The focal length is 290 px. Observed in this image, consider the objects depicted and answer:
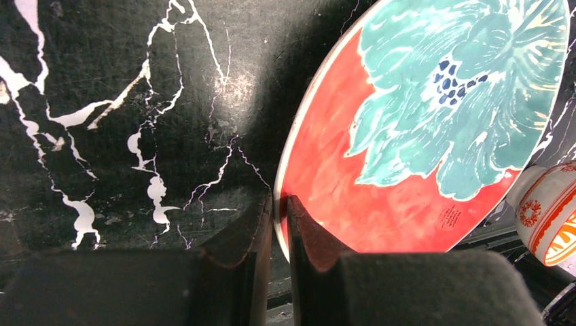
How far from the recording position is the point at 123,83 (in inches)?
4.56

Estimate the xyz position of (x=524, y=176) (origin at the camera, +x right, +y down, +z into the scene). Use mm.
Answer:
(242, 10, 290)

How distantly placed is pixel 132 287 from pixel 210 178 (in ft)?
0.405

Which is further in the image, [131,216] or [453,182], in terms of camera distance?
[453,182]

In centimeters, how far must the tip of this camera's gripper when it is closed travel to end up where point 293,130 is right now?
4.1

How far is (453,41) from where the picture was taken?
6.24 inches

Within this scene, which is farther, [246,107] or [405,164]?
[405,164]

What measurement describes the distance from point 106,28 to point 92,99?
0.027 meters

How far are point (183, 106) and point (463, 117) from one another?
181 mm

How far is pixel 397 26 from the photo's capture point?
131mm

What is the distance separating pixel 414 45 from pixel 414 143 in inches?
2.63

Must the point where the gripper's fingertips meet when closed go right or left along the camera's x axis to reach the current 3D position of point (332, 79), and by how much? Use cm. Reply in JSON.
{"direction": "right", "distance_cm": 2.4}

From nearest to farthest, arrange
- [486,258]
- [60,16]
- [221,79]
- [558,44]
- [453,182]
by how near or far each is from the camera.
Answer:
[486,258] < [60,16] < [221,79] < [558,44] < [453,182]

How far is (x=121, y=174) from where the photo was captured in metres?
0.133

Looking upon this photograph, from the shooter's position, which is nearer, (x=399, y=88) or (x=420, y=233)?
(x=399, y=88)

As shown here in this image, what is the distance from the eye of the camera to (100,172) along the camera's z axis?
0.128 metres

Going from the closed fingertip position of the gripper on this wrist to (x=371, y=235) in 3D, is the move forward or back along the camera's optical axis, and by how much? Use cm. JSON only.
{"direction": "forward", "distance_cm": 5.9}

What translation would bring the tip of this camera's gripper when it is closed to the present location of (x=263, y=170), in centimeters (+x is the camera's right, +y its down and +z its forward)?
(-0.8, -1.5, 1.5)

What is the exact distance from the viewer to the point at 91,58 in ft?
0.353

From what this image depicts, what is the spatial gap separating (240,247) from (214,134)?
2.96 inches

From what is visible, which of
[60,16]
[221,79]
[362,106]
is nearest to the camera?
[60,16]

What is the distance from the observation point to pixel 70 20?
0.328ft

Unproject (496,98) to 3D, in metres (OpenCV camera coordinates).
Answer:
(0.147, -0.047, 0.200)

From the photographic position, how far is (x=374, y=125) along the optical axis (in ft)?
0.551

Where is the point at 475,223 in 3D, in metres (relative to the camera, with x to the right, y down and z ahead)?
(0.160, 0.048, 0.241)

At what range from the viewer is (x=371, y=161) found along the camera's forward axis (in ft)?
0.596

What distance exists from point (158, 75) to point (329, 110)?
0.076 m
